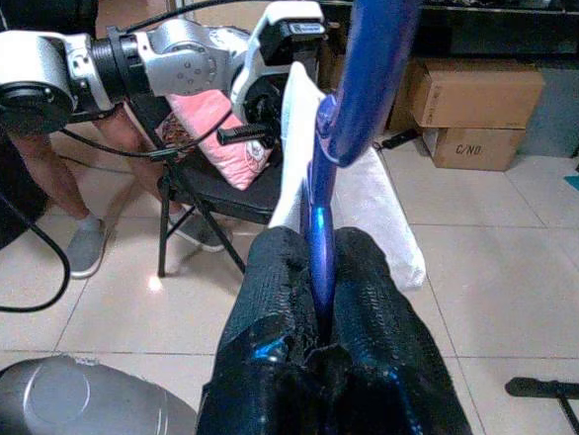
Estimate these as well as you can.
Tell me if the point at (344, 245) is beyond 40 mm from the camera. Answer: Yes.
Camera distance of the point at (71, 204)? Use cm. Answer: ~119.7 cm.
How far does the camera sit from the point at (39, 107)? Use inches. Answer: ~12.1 in.
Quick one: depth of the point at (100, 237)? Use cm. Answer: ~129.9 cm.
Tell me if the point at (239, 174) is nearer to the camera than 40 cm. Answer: No.
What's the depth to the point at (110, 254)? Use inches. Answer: ~50.5 in.
